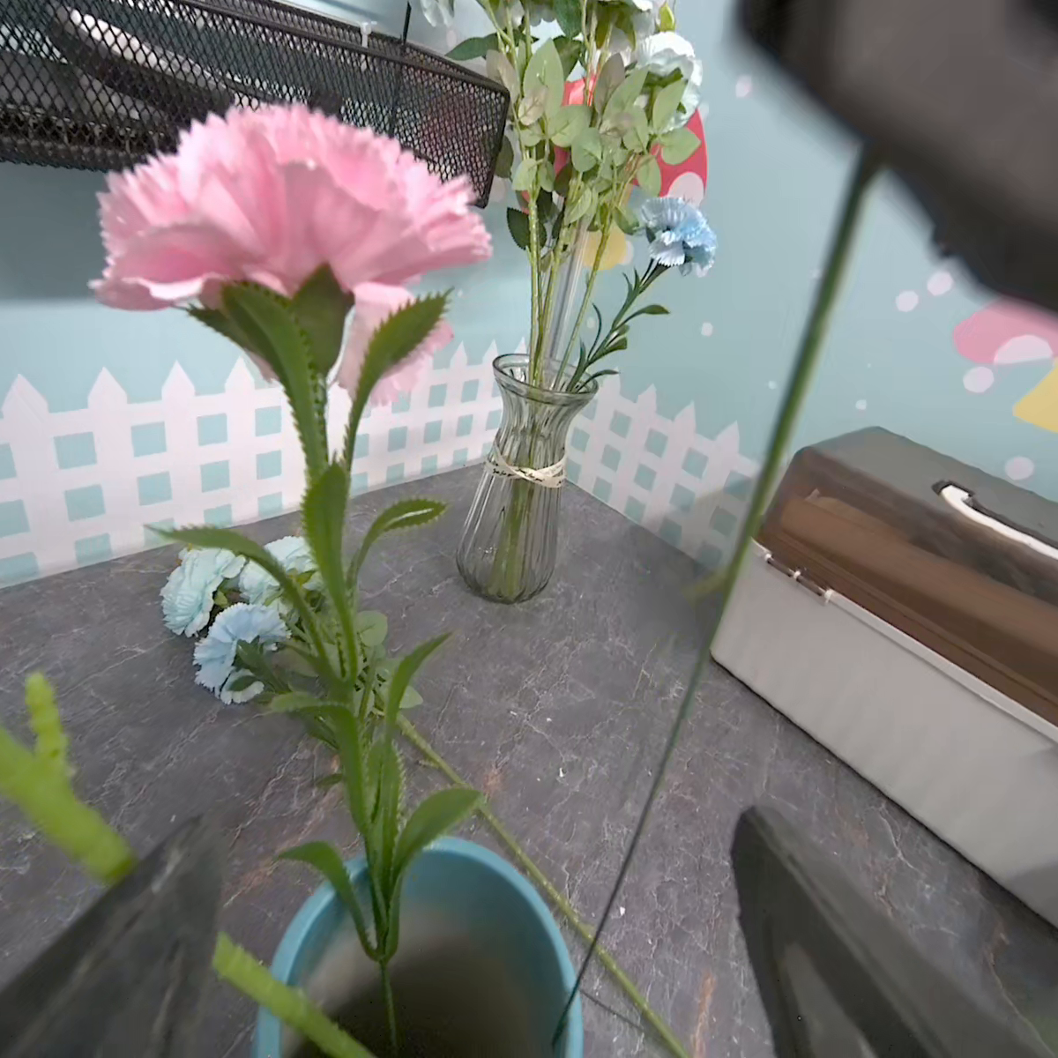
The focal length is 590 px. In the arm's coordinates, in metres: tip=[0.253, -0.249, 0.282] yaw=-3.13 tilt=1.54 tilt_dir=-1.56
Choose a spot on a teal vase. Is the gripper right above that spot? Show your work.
Teal vase: pixel (537, 914)
Spot straight below the gripper: below the picture
Error right in the picture ≈ 0.024 m
Error up in the picture ≈ 0.026 m
Picture right, in the arm's axes = (cos(yaw), sin(yaw)) = (cos(-3.13), sin(-3.13)) = (-1.000, -0.012)
Picture up, in the arm's axes = (-sin(yaw), cos(yaw)) = (0.012, -1.000)
Move = error right · picture right + error up · picture up = 0.024 · (-1.000, -0.012) + 0.026 · (0.012, -1.000) = (-0.024, -0.026) m
New position = tip + move = (0.253, -0.249) + (-0.024, -0.026) = (0.229, -0.275) m
Length of the move = √((-0.024)² + (-0.026)²) = 0.035 m
Lined up (within 0.02 m)? 0.035 ≥ 0.02, so no
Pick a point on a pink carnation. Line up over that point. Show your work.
Pink carnation: pixel (281, 203)
Spot straight below the gripper: below the picture
Error right in the picture ≈ -0.042 m
Error up in the picture ≈ 0.045 m
Picture right, in the arm's axes = (cos(yaw), sin(yaw)) = (cos(-3.13), sin(-3.13)) = (-1.000, -0.012)
Picture up, in the arm's axes = (-sin(yaw), cos(yaw)) = (0.012, -1.000)
Move = error right · picture right + error up · picture up = -0.042 · (-1.000, -0.012) + 0.045 · (0.012, -1.000) = (0.043, -0.044) m
New position = tip + move = (0.253, -0.249) + (0.043, -0.044) = (0.296, -0.293) m
Length of the move = √(0.043² + (-0.044)²) = 0.062 m
Lined up already (within 0.02 m)? 0.062 ≥ 0.02, so no
